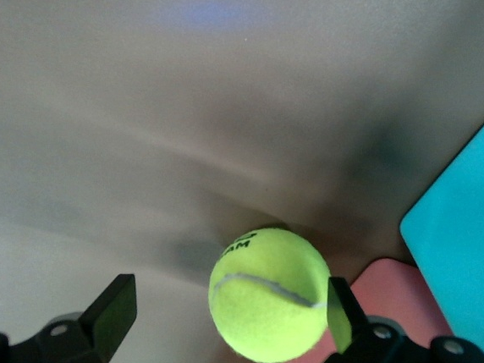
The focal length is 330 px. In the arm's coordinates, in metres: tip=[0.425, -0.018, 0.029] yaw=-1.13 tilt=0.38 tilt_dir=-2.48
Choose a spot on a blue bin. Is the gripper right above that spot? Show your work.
Blue bin: pixel (482, 239)
Going straight down, the gripper lands at: (234, 282)
Gap right in the picture ≈ 0.110 m
Gap up in the picture ≈ 0.032 m
Picture right, in the arm's axes = (cos(yaw), sin(yaw)) = (cos(-1.13), sin(-1.13)) = (0.427, -0.904)
Picture up, in the arm's axes = (-sin(yaw), cos(yaw)) = (0.904, 0.427)
Move = gap right × picture right + gap up × picture up = 0.110 × (0.427, -0.904) + 0.032 × (0.904, 0.427) = (0.076, -0.086) m
Goal = tip + move = (0.425, -0.018) + (0.076, -0.086) = (0.501, -0.104) m
Distance to move = √(0.076² + (-0.086)²) = 0.115 m
Lined up (within 0.02 m)? 0.115 ≥ 0.02, so no
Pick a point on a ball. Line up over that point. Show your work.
Ball: pixel (271, 294)
Going straight down, the gripper lands at: (234, 282)
Gap right in the picture ≈ 0.017 m
Gap up in the picture ≈ 0.005 m, ignoring height (the point only appears below the landing spot because of the viewpoint)
Picture right, in the arm's axes = (cos(yaw), sin(yaw)) = (cos(-1.13), sin(-1.13)) = (0.427, -0.904)
Picture up, in the arm's axes = (-sin(yaw), cos(yaw)) = (0.904, 0.427)
Move = gap right × picture right + gap up × picture up = 0.017 × (0.427, -0.904) + 0.005 × (0.904, 0.427) = (0.012, -0.013) m
Goal = tip + move = (0.425, -0.018) + (0.012, -0.013) = (0.437, -0.031) m
Distance to move = √(0.012² + (-0.013)²) = 0.018 m
Lined up before moving (within 0.02 m)? 0.018 < 0.02, so yes
